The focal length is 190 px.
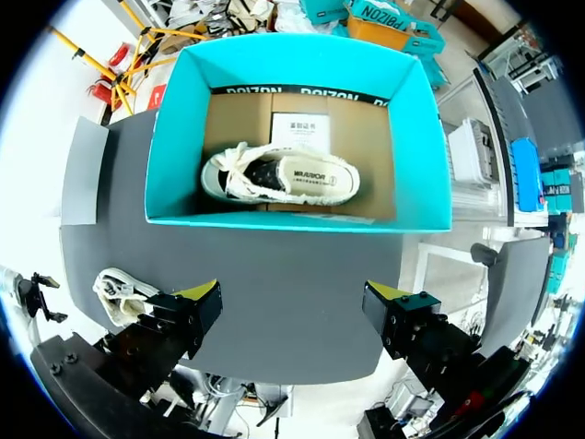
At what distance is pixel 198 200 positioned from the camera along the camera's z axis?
1.124ft

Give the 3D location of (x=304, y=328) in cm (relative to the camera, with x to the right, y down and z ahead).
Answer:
(2.4, 22.4, 35.5)

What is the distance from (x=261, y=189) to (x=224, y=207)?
131 millimetres

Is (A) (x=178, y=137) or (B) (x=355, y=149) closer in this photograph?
(A) (x=178, y=137)

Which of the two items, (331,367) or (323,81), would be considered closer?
(323,81)

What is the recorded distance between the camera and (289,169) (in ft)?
0.961

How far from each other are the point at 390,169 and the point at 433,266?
525mm

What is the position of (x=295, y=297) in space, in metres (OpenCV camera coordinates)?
(0.005, 0.149, 0.353)

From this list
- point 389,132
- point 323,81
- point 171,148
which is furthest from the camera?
point 389,132

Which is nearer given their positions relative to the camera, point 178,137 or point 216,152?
point 178,137

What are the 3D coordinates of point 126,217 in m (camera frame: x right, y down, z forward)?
(-0.406, -0.004, 0.348)

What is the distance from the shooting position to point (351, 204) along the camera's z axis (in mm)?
343

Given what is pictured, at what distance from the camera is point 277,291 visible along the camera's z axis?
0.353 meters

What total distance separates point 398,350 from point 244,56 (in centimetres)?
39.5

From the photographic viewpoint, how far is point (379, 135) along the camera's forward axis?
34.1cm

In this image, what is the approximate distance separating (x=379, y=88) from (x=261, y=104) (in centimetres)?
23.9

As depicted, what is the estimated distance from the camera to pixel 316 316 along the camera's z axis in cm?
35.5

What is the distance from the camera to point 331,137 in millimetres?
343

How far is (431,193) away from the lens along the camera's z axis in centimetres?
23.7

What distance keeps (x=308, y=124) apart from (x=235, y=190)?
0.645 feet

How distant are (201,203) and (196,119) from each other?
0.532 feet

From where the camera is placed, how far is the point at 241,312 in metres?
0.354

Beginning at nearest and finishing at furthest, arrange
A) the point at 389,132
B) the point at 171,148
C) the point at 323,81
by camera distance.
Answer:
the point at 171,148
the point at 323,81
the point at 389,132
